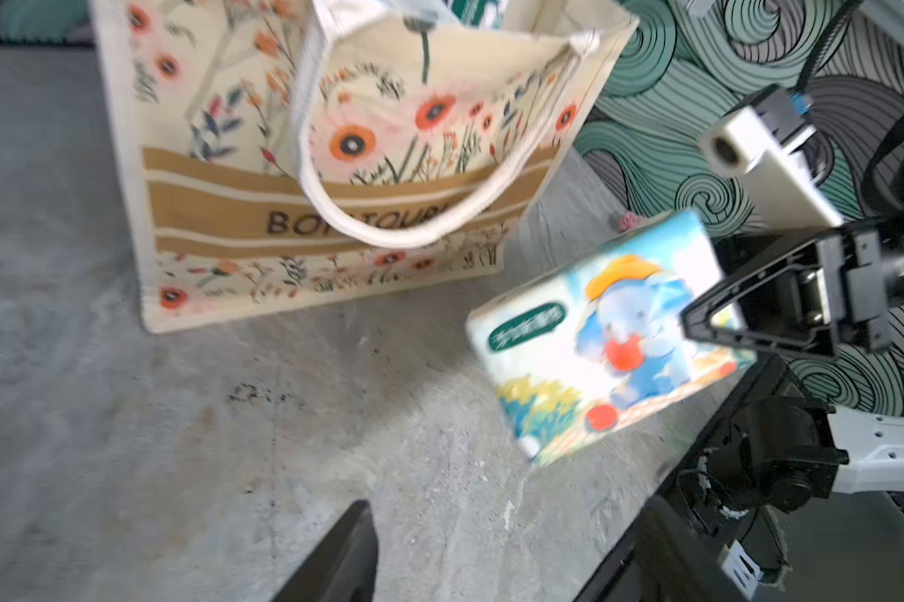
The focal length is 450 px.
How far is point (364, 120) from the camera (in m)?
0.270
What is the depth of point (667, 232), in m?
0.254
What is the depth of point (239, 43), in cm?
22.1
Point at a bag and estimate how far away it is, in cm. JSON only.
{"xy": [340, 141], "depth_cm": 27.6}
